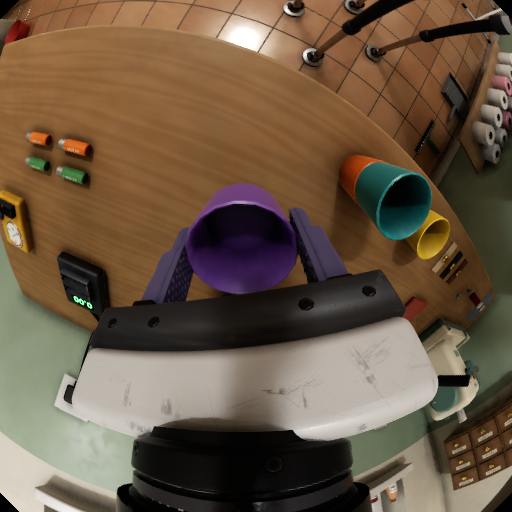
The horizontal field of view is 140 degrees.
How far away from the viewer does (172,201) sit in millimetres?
212

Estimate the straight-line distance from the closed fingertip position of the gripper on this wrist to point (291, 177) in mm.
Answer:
92

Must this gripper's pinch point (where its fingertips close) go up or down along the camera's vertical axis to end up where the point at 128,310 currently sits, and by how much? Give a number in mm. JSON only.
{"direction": "down", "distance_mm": 41}

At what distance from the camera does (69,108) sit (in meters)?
0.126

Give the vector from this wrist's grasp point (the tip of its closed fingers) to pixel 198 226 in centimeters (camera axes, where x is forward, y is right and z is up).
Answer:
(-1.8, -2.8, 0.0)

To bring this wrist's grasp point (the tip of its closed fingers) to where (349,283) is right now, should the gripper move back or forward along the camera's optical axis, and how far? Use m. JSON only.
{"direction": "back", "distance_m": 0.088}

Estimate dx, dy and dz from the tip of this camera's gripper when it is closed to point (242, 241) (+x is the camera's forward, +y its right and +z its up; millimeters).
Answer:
(20, -1, -8)

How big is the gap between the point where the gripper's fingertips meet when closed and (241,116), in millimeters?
110

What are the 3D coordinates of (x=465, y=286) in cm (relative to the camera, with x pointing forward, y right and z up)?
(34.8, 54.7, -8.0)

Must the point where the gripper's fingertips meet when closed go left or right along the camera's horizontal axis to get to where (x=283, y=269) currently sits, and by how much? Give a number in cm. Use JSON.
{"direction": "right", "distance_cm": 2.9}

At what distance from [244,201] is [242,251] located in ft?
0.247

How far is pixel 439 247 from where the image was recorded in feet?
0.698

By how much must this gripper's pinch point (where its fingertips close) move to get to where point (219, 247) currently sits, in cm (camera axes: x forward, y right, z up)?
(1.9, -2.0, -1.3)

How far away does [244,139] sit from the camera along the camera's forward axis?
0.178 m

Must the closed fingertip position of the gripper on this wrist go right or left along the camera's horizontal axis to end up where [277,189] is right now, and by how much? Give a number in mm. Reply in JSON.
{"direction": "right", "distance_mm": 32}

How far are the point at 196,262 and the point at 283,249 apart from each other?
0.200ft

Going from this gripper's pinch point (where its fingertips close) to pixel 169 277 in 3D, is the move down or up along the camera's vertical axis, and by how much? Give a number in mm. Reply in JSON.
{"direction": "down", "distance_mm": 31}

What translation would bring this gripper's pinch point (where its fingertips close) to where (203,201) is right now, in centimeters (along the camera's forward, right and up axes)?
(6.4, -4.6, 3.9)

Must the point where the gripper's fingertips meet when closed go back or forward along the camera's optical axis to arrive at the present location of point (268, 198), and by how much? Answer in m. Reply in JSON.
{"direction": "back", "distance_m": 0.025}

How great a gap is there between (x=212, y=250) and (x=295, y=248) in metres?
0.068
